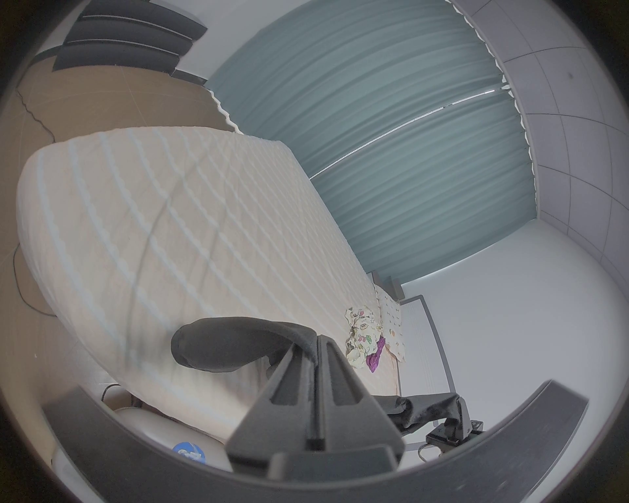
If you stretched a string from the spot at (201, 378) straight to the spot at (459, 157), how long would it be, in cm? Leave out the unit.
220.9
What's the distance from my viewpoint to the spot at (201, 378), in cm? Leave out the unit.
21.1
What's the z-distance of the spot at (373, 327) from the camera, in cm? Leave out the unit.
82.3
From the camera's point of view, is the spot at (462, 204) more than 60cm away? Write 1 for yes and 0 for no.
1
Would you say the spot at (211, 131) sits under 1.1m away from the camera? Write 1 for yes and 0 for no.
1
